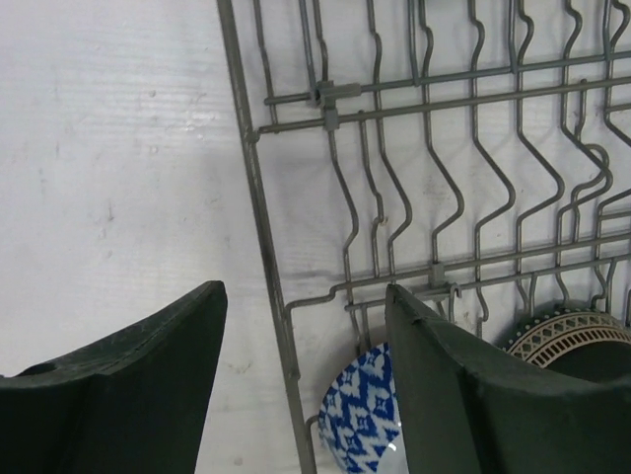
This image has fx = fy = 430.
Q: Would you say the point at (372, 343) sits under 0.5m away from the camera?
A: yes
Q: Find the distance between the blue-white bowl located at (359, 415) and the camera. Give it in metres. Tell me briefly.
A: Looks like 0.245m.
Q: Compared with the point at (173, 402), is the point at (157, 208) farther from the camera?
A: yes
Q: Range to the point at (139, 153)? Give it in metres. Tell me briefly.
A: Roughly 0.237m.
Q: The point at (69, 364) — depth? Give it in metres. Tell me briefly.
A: 0.077m, roughly.
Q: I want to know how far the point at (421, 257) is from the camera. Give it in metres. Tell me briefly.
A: It's about 0.273m away.
